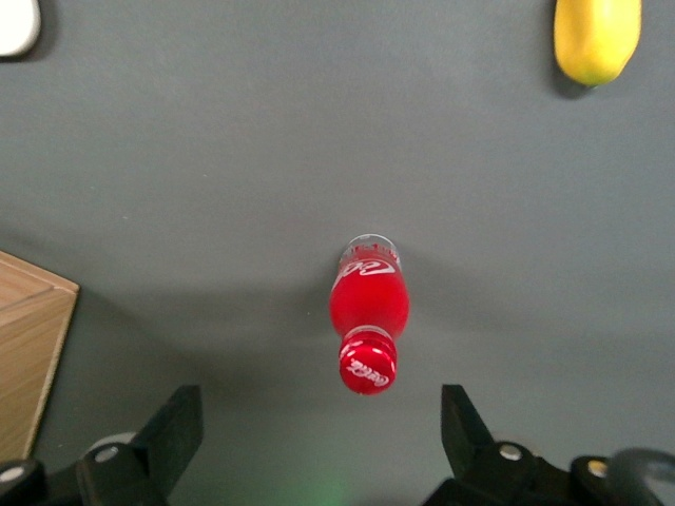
Could you estimate how far the bottle at pixel <368, 312> is from the camera? Spell it out.
Answer: two hundred twelve millimetres
How much extra distance from the camera does pixel <309, 222> have compared with pixel <359, 273>? Spell it out.
Answer: one hundred sixteen millimetres
Estimate the distance between the camera and pixel <555, 190>. Spell it out.
Answer: three hundred forty-five millimetres
Quick one: depth of pixel <364, 106>? Spell it out.
Answer: three hundred thirty-four millimetres
